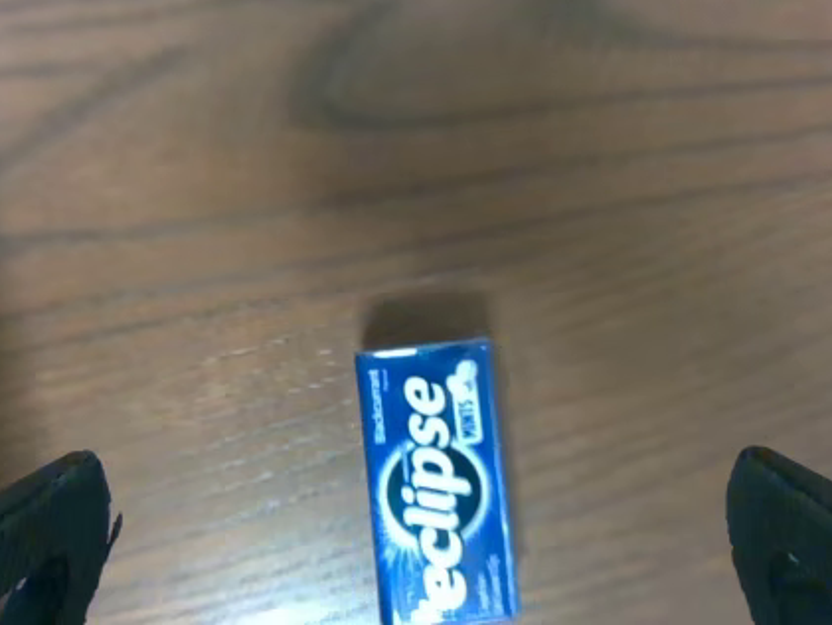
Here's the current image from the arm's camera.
**Question:** What's the camera depth reading for the blue Eclipse box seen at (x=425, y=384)?
a) 34.2 cm
b) 18.1 cm
**Answer:** b

